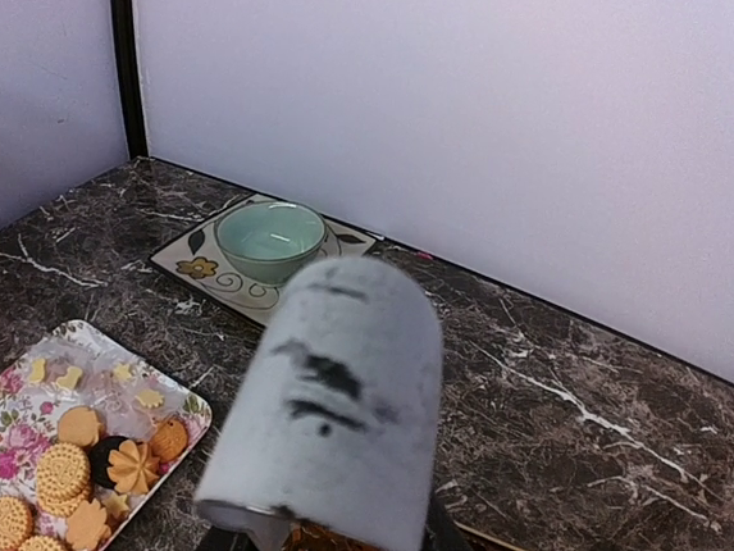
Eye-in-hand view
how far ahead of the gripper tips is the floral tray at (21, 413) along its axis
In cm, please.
About 17.7 centimeters along the axis.

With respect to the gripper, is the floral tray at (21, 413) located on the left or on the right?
The answer is left.

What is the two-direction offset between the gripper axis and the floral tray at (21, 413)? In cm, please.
Shift 29.1 centimeters to the left and 16.4 centimeters down.

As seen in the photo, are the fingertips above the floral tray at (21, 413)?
No.

